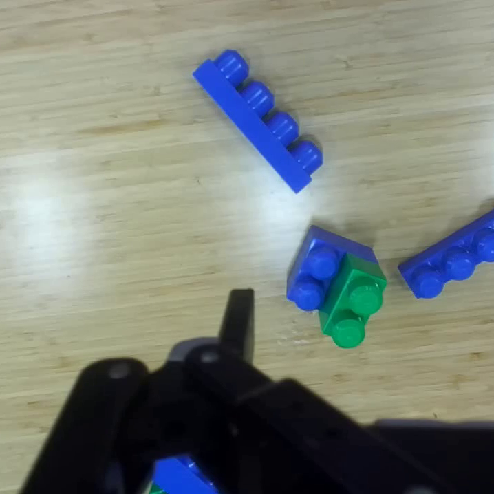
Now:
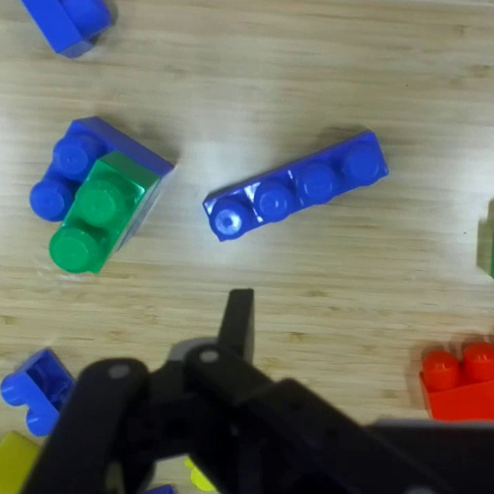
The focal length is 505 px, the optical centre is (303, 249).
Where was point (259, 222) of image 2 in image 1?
[449, 281]
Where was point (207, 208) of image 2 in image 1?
[405, 276]
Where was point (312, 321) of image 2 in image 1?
[485, 343]
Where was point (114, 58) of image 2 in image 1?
[322, 182]
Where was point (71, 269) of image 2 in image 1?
[347, 346]
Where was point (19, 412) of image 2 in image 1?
hidden
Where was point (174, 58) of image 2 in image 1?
[366, 173]
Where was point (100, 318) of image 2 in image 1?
[324, 367]
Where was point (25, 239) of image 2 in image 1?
[266, 320]
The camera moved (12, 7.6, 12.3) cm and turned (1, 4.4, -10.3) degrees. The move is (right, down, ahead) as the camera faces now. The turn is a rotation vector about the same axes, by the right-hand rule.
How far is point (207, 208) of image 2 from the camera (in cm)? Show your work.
In image 1: (405, 276)
Lens distortion: small
With the camera's turn undone = (405, 276) rotated by (-1, -4.4, 10.3) degrees = (358, 299)
Shift in x = 358 - 207 = 151 px
Pixels from centre = 358 - 303 = 55 px
Depth = (focal length × move right - pixels from centre × move ahead) / shift = (505 × 12 - 55 × 12.3) / 151 = (6060 - 676.5) / 151 = 5383.5 / 151 = 35.7 cm
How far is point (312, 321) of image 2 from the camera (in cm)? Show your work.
In image 1: (485, 343)
Lens distortion: small
With the camera's turn undone = (485, 343) rotated by (-1, -4.4, 10.3) degrees = (423, 377)
Shift in x = 423 - 312 = 111 px
Pixels from centre = 423 - 303 = 120 px
Depth = (focal length × move right - pixels from centre × move ahead) / shift = (505 × 12 - 120 × 12.3) / 111 = (6060 - 1476) / 111 = 4584 / 111 = 41.3 cm
